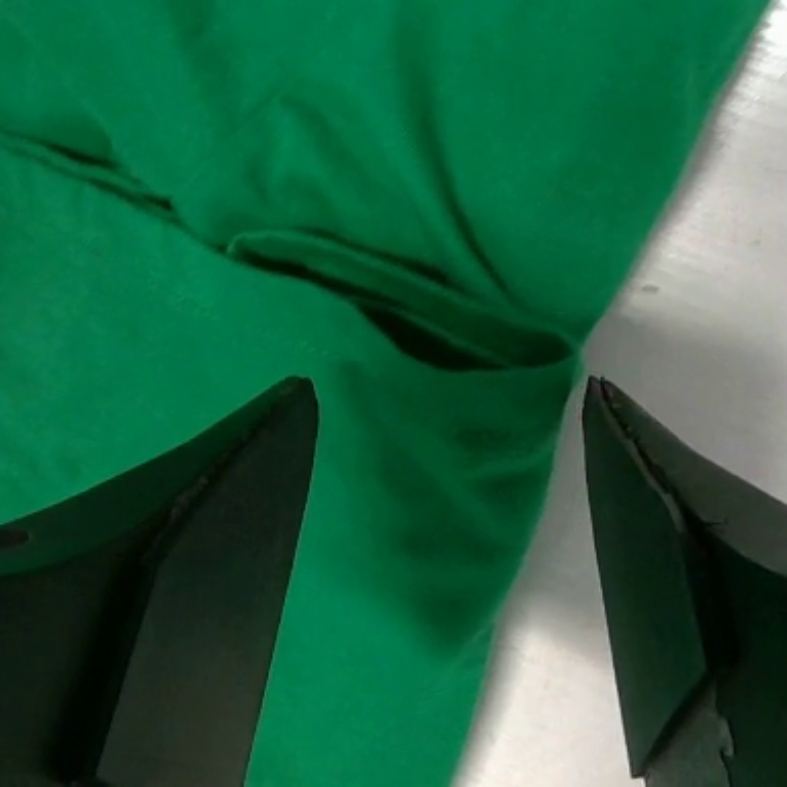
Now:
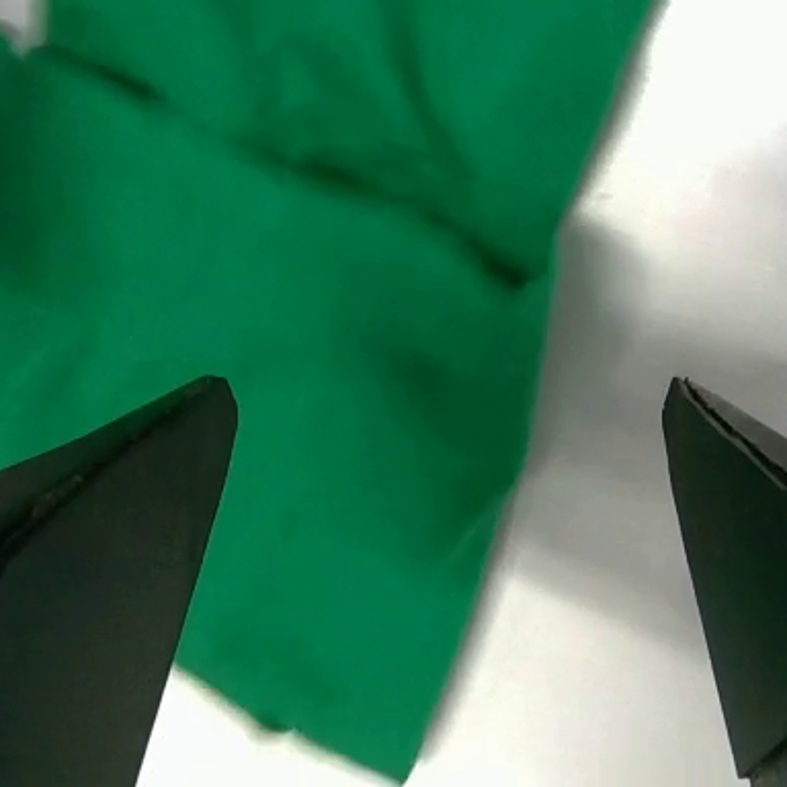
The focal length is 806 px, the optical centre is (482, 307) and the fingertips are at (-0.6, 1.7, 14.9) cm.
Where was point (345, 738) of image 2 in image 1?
out of view
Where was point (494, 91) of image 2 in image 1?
[533, 161]
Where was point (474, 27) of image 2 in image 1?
[511, 83]
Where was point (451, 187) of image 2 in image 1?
[475, 271]
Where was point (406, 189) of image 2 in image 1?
[420, 272]
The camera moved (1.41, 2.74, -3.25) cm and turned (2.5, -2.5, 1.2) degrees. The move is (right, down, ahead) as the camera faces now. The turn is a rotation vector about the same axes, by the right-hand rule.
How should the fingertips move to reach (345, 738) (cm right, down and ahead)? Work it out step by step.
Match in image 1: out of view, so can't triangulate
Depth ≈ 26.3 cm
Right of the camera = (x - centre x) * depth / focal length = (345 - 482) * 26.3 / 806 = -4.5 cm
Down from the camera = (y - centre y) * depth / focal length = (738 - 307) * 26.3 / 806 = 14.1 cm
From the fingertips = (right, down, depth) - fingertips = (-4.5, 14.1, 26.3) - (-0.6, 1.7, 14.9) = (-3.9, 12.4, 11.4) cm
Between the fingers? no
